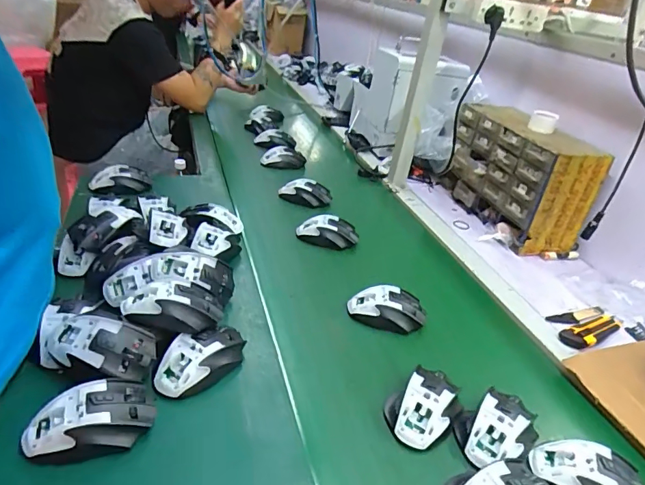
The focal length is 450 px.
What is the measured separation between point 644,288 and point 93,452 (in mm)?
888

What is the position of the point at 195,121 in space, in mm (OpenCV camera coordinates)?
(-419, -400, 1492)

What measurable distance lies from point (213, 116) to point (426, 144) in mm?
768

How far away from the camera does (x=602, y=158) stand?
0.841 meters

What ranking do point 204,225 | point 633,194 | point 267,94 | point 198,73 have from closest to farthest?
point 204,225 < point 633,194 < point 198,73 < point 267,94

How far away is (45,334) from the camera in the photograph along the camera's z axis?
1.733ft

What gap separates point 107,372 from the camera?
495mm

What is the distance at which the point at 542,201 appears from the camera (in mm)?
868

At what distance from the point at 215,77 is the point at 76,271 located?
4.006 feet

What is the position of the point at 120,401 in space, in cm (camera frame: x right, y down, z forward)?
(-20.6, 16.1, 45.8)

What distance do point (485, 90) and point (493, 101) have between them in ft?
0.115

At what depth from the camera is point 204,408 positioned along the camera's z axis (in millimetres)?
504

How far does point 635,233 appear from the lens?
83.0 cm

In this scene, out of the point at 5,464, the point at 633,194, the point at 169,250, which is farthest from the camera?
the point at 633,194

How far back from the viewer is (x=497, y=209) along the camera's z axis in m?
1.001

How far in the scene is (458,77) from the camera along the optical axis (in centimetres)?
121.5

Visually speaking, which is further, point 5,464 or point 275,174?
point 275,174

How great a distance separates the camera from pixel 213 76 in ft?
5.432

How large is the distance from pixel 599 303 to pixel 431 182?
527mm

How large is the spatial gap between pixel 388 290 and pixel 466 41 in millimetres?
726

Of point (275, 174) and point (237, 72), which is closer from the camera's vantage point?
point (275, 174)

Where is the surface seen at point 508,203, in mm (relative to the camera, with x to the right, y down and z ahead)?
(393, -82, 951)

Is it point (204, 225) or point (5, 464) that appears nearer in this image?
point (5, 464)
